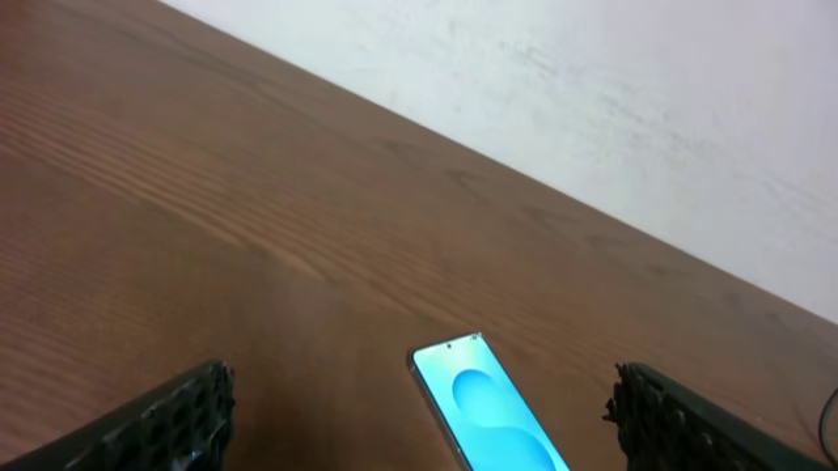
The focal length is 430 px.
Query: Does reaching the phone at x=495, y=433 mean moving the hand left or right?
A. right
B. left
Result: A.
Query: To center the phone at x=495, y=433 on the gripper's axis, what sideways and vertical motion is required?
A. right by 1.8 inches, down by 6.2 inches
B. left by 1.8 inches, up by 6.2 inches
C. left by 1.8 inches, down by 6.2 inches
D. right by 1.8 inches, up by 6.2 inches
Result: A.
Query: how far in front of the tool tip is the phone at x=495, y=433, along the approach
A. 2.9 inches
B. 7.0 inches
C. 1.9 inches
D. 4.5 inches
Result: D.
